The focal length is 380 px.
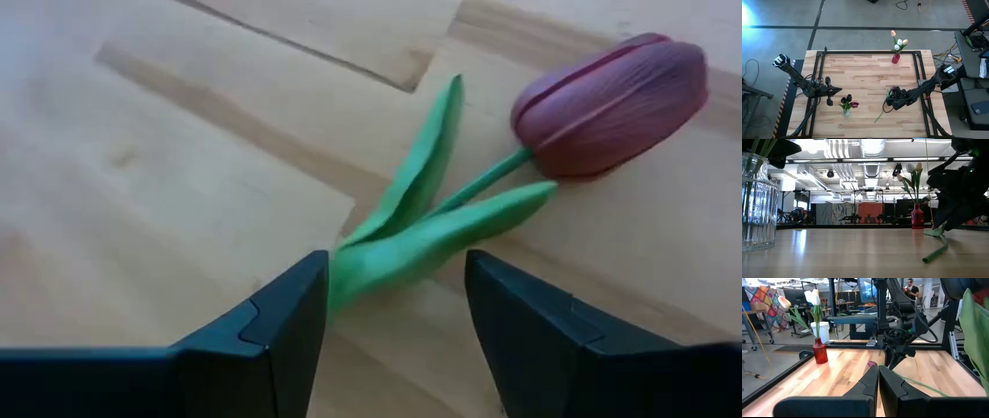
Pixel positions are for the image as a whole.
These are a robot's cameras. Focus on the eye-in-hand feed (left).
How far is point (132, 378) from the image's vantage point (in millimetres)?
33

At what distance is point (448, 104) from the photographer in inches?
5.13

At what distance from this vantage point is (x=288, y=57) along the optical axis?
0.528 ft

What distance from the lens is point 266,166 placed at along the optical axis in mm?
155

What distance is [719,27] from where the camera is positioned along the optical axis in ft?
0.393

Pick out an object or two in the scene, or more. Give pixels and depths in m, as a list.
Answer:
- maroon tulip (613, 109): 0.098 m

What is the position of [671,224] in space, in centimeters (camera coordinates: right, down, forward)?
(9.1, 0.5, 11.5)

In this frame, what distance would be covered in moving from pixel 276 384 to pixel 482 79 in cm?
12.1

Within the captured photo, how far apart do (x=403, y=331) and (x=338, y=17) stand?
12.8cm

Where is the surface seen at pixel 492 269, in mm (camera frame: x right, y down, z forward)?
(29, 14, 91)

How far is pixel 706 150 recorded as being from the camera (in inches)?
4.54

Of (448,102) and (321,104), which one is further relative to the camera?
(321,104)

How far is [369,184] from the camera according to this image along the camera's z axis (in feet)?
0.467

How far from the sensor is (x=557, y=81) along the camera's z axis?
4.27 inches

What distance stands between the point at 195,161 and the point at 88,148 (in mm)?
64

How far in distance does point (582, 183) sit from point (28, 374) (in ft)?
0.445

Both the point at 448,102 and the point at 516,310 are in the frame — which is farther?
the point at 448,102

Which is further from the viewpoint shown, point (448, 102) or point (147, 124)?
point (147, 124)
